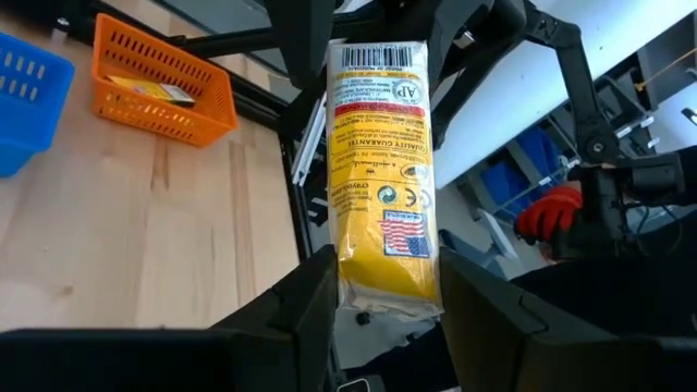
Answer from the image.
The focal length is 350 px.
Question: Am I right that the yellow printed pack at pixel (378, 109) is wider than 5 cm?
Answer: no

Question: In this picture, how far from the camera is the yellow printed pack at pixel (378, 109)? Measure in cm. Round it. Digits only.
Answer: 12

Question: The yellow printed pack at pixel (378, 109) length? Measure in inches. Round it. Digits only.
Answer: 4

